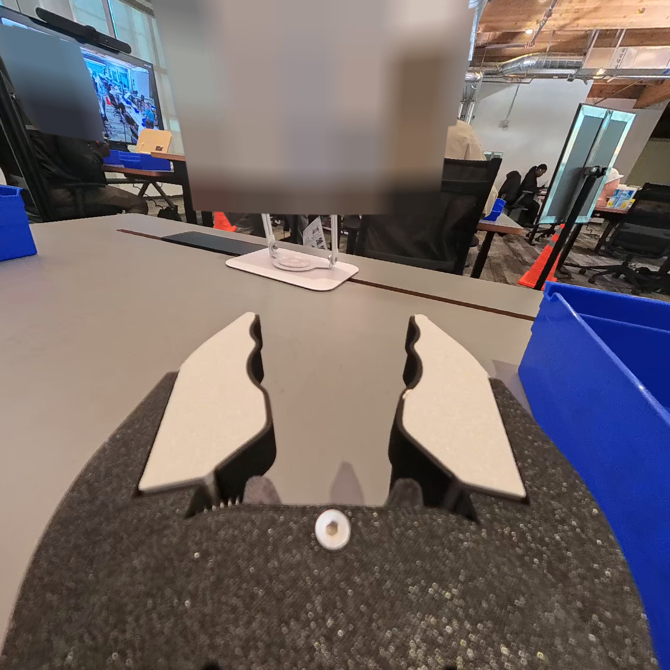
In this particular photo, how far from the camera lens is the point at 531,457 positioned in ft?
0.22

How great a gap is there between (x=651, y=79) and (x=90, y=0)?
8376 mm

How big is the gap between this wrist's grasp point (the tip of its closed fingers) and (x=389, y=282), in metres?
0.41

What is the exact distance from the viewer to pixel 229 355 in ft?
0.32

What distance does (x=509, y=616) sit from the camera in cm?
4.0

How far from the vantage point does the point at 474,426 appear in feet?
0.24

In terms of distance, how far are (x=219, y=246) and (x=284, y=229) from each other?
99.63 inches

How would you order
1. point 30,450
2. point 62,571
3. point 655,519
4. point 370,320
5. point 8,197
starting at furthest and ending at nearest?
point 8,197 > point 370,320 > point 30,450 > point 655,519 > point 62,571

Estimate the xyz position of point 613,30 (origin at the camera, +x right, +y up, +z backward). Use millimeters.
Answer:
(4245, 4633, -4282)

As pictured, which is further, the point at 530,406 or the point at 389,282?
the point at 389,282

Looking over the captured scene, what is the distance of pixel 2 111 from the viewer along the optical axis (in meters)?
0.92

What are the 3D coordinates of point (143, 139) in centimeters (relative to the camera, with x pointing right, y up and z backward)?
(-169.3, 173.0, -248.6)

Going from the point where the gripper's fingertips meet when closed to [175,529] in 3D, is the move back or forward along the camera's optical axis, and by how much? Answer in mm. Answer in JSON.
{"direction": "back", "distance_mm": 95}

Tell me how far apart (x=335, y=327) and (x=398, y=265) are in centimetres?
33.3

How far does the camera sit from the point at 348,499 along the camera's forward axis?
0.18 m

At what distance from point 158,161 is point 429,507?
2933 mm

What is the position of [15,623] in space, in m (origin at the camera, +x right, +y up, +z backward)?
(-0.048, -0.043, -0.042)

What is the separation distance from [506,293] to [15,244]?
2.789ft

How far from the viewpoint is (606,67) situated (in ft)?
14.65

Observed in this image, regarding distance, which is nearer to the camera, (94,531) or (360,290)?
(94,531)

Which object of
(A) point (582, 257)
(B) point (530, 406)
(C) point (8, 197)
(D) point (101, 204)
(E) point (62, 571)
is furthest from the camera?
(A) point (582, 257)

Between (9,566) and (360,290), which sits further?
(360,290)

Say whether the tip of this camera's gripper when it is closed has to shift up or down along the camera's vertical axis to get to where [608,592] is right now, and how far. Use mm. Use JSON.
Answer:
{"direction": "down", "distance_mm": 51}

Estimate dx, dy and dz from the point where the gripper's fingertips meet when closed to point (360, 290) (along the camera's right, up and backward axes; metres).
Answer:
(0.045, 0.068, -0.345)

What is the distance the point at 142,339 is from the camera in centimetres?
30.6

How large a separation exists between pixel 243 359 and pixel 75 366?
267mm

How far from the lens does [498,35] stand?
476.3 centimetres
